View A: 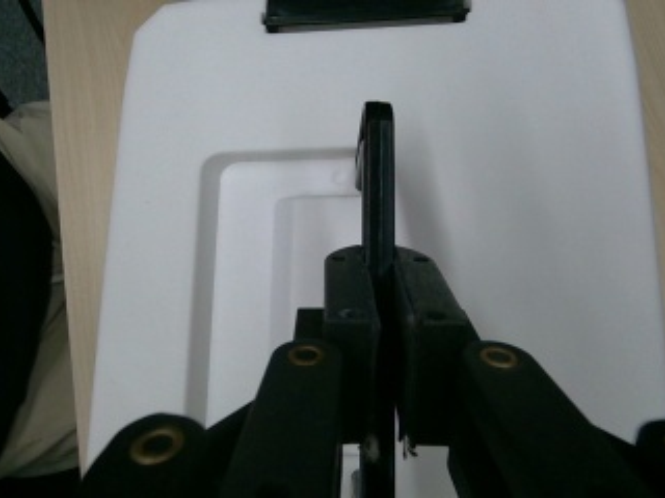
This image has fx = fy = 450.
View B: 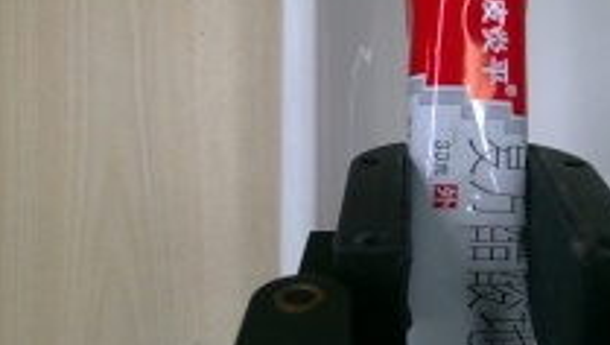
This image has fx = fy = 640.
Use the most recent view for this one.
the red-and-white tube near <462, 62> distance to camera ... 3.5 inches
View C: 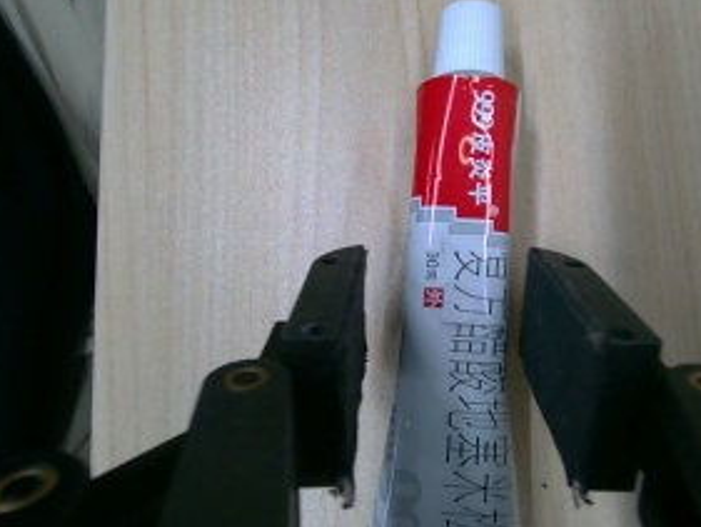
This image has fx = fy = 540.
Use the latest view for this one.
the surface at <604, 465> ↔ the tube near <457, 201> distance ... 2.1 inches
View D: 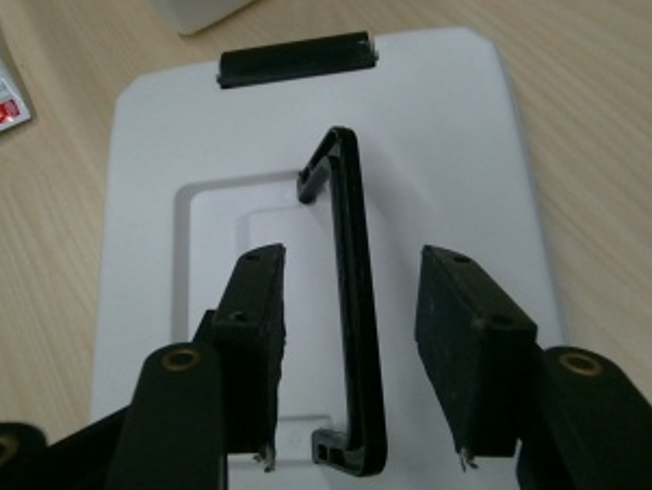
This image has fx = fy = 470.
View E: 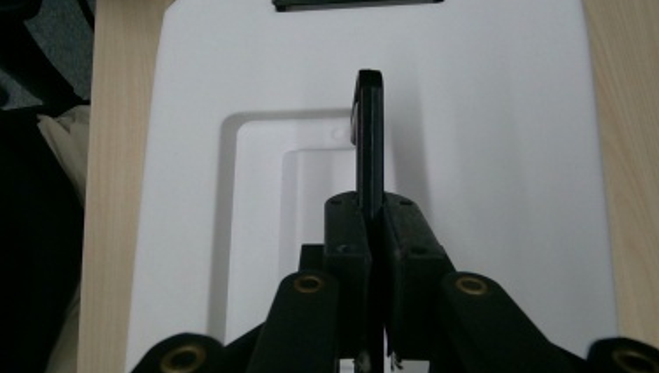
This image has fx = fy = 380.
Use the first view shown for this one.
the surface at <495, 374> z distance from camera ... 2.6 inches
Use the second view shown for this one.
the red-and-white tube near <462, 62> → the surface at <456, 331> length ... 1.5 inches
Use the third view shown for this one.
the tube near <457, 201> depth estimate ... 4.1 inches
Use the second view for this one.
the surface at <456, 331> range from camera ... 3.2 inches
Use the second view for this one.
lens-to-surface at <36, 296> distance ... 10.9 inches
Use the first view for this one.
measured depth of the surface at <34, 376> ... 16.5 inches
